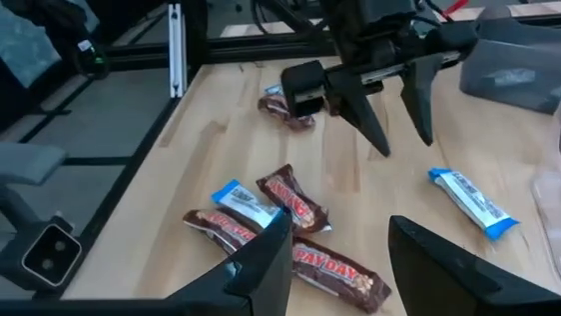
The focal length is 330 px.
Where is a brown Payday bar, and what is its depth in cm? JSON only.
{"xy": [322, 266], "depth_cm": 26.9}
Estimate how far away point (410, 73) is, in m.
0.305
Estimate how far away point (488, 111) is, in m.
0.430
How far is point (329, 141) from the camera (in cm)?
41.4
